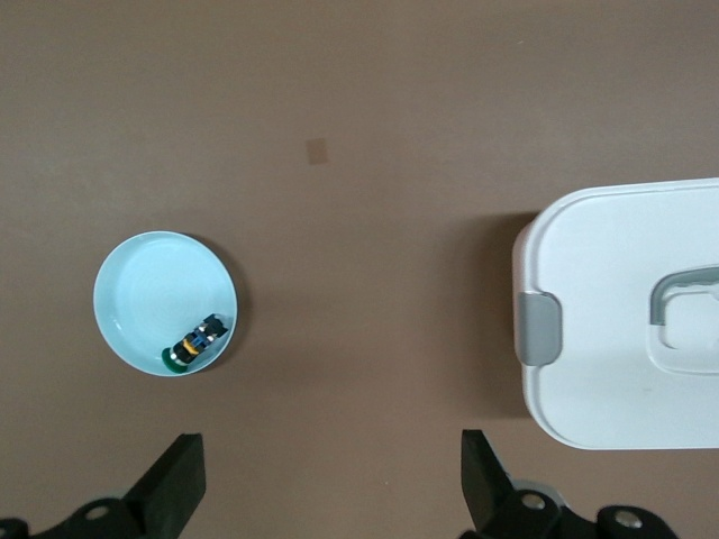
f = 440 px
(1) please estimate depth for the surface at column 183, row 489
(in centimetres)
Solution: Roughly 13.2 cm.
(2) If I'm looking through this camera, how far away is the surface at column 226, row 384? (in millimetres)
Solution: Roughly 568 mm.
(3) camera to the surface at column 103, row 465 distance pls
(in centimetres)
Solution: Roughly 59.6 cm.
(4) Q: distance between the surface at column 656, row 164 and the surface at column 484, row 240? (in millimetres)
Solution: Roughly 212 mm.
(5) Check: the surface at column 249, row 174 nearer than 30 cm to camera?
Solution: No.
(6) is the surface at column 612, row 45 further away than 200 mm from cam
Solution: Yes.
